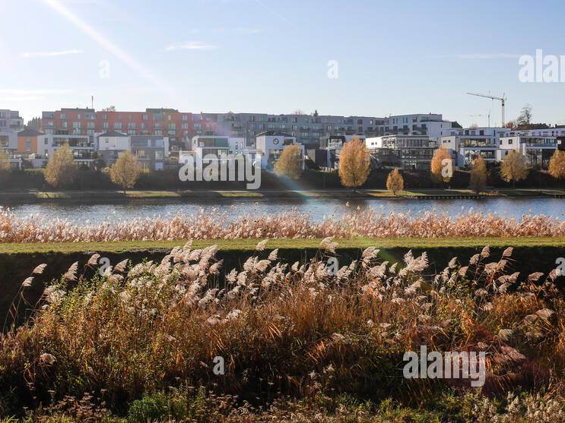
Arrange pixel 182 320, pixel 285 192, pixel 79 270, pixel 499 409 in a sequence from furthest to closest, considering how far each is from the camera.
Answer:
pixel 285 192
pixel 79 270
pixel 182 320
pixel 499 409

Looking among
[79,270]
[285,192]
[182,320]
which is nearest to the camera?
[182,320]

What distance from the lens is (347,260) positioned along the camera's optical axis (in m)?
10.4

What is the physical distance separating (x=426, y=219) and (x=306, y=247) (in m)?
6.47

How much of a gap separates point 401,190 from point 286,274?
201 ft

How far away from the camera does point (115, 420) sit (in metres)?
5.33

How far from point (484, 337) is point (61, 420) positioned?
15.6 feet

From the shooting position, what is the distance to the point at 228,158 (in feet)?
258

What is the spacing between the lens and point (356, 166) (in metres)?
67.6

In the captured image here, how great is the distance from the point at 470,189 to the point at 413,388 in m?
67.9

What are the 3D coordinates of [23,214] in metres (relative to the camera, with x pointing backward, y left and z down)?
(-38.39, 16.25, 0.20)

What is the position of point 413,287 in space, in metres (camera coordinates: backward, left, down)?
(-7.33, -1.46, 0.86)

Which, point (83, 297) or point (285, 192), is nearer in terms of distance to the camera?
point (83, 297)

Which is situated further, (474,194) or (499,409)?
(474,194)

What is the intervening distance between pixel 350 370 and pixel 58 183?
60.7 meters

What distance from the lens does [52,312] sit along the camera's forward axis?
23.9 feet

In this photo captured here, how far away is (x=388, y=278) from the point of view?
8640 mm

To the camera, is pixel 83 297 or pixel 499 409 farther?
pixel 83 297

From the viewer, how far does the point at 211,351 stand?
682cm

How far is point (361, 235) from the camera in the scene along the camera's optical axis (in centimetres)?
1394

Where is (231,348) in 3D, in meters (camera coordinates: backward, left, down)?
(-6.92, 0.56, 1.51)

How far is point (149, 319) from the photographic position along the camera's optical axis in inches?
282

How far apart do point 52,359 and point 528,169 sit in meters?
80.3
